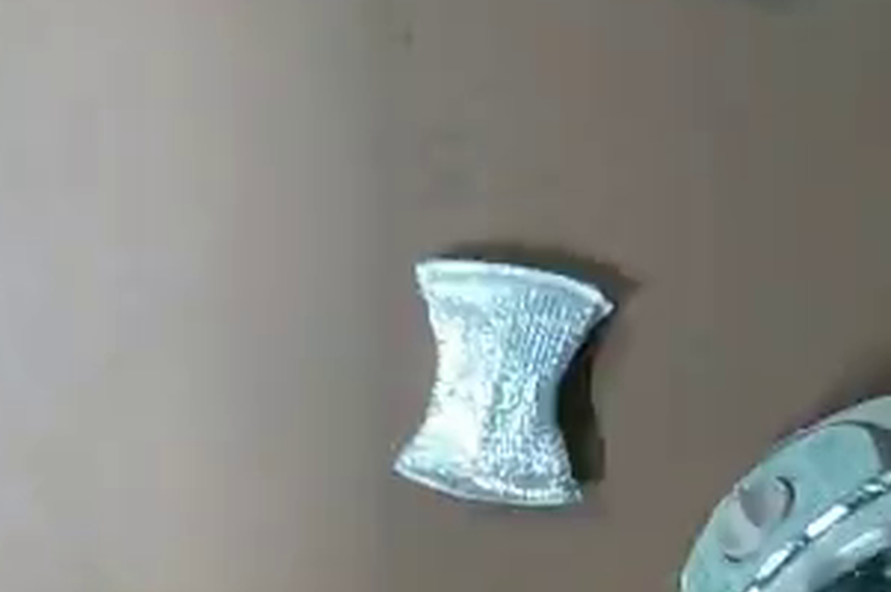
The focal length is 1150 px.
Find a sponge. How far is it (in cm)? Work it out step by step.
Position in the image: (501, 383)
Edges: (489, 500), (517, 268)
Apparent span = √((517 - 489)² + (500 - 268)²) = 234 px
Real span ≈ 11.7 cm
Depth = focal length · real span / apparent span = 1150 · 11.7 / 234 = 57.5 cm
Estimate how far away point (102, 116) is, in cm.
55.6
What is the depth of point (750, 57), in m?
0.506
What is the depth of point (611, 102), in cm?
52.0
